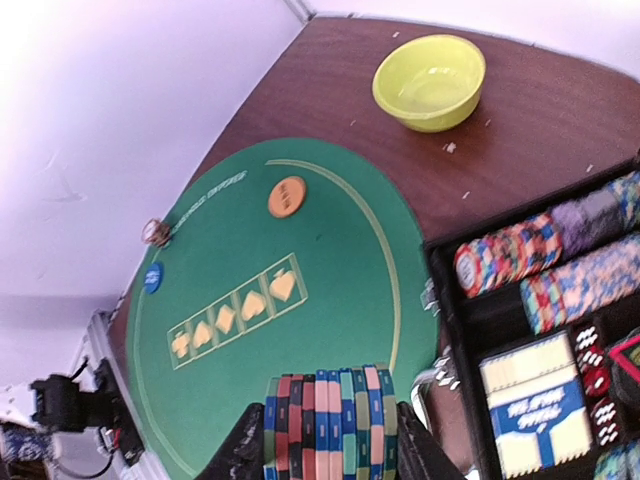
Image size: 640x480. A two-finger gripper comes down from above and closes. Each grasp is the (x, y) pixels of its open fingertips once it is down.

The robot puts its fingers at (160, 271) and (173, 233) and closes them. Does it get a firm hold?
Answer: No

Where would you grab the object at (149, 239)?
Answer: [[155, 253], [169, 218]]

